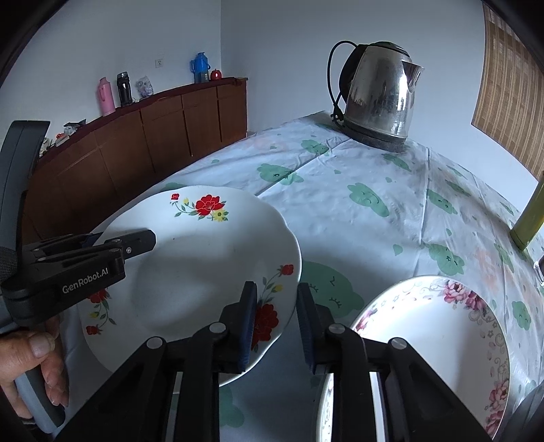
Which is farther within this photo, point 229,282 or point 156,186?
point 156,186

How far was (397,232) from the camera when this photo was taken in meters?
0.198

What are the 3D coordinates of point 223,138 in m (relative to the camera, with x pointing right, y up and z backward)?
(-0.534, 1.009, -2.001)

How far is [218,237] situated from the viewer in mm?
167

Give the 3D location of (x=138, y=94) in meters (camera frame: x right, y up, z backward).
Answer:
(-1.261, 1.293, -1.300)

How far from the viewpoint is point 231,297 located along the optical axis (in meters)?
0.136

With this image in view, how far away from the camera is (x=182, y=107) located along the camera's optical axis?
56.15 inches

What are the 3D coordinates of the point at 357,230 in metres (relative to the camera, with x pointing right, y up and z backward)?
(0.084, 0.004, -0.199)

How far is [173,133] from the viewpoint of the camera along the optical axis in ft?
4.910

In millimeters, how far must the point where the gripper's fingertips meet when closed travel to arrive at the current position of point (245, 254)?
41

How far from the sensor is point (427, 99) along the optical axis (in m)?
0.946

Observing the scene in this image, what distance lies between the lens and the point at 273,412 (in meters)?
0.092

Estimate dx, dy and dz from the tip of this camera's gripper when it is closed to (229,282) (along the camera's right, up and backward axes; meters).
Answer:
(-0.033, 0.002, -0.015)

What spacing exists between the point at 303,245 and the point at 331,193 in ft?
0.301

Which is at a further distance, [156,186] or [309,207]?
[156,186]

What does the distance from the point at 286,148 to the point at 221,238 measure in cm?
22.4

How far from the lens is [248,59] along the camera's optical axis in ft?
5.197

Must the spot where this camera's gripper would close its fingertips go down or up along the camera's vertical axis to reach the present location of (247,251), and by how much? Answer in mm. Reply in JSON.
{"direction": "up", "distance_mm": 23}

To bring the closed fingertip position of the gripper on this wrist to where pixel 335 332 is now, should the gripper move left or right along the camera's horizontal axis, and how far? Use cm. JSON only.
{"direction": "right", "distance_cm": 2.2}

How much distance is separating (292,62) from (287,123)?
161.6 cm

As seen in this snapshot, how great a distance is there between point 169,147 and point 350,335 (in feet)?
6.301

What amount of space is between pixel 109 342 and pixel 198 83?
7.648 feet

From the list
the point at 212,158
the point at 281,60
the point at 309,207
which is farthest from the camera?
the point at 281,60

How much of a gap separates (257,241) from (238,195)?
4.4 cm

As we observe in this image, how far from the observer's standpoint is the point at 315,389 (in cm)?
10.2

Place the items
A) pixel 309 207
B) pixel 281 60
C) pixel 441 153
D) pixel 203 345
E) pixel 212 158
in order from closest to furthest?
pixel 203 345, pixel 309 207, pixel 212 158, pixel 441 153, pixel 281 60

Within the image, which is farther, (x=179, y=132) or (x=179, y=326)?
(x=179, y=132)
